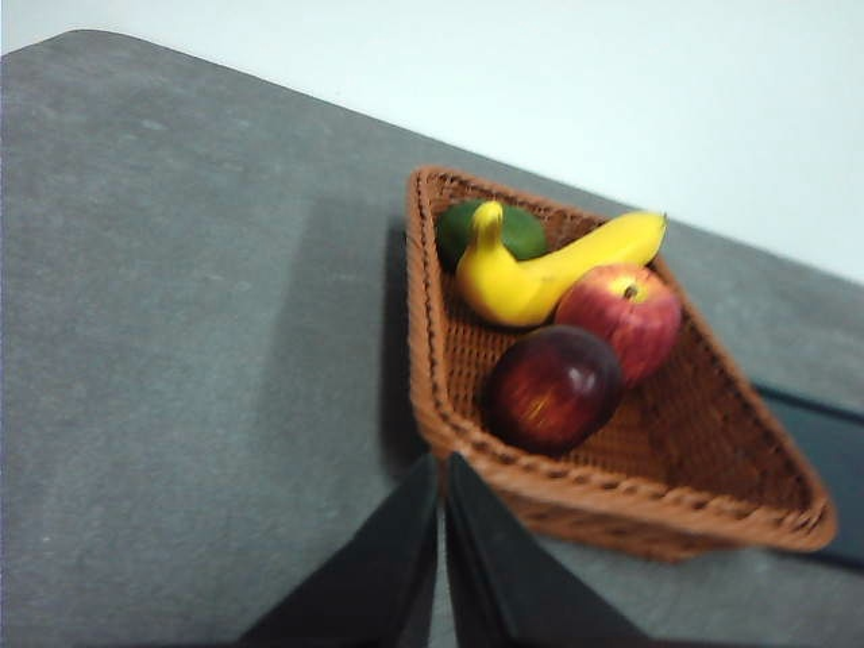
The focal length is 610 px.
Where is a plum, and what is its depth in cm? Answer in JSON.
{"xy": [550, 386], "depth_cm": 28.8}
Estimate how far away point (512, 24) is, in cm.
63.0
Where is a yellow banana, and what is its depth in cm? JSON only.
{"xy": [539, 277], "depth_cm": 37.7}
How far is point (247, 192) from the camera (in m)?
0.45
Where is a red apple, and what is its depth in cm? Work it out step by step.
Location: (625, 317)
Endpoints: (581, 278), (669, 355)
Size in the image = √((669 − 581)² + (355 − 278)²) = 117 px
Physical size ≈ 6.7 cm
Distance = focal length × physical size ÷ size in the image = 610 × 6.7 ÷ 117 = 34.9 cm
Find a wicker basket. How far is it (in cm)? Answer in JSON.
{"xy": [674, 505], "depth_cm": 25.3}
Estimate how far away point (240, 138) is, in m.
0.52
